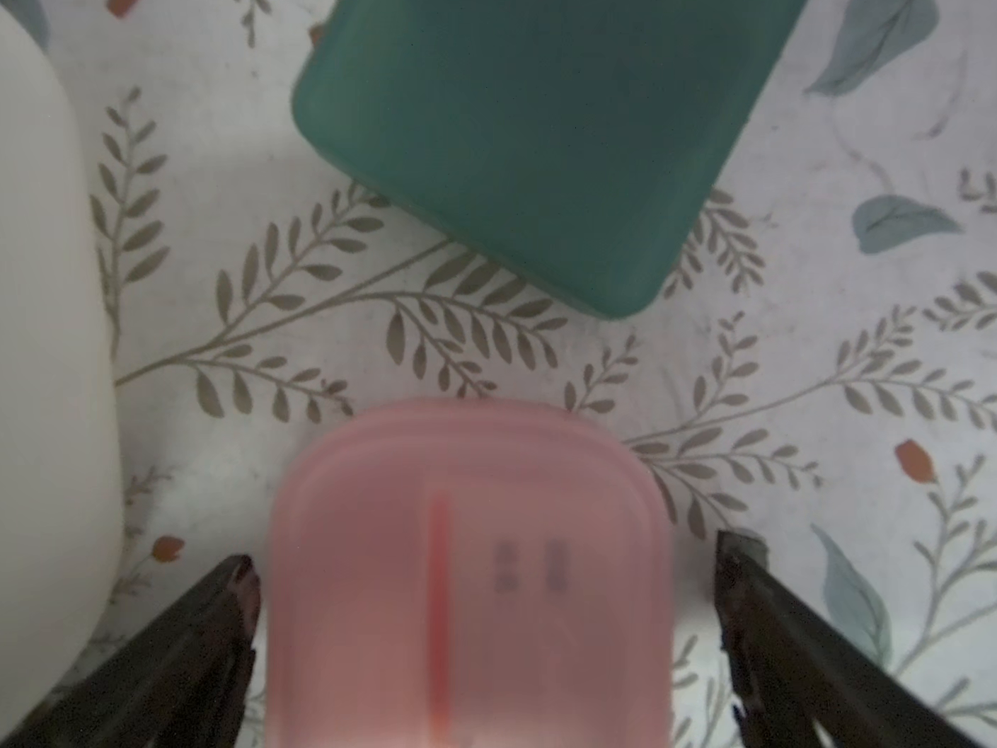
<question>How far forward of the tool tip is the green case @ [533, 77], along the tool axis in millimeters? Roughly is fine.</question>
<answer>30</answer>
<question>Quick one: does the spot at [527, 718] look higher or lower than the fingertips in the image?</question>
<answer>lower</answer>
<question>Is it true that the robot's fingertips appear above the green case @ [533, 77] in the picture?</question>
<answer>no</answer>
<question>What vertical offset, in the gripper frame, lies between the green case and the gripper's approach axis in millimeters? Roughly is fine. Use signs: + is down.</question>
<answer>-85</answer>
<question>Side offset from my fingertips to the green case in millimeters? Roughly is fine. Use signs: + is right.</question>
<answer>7</answer>
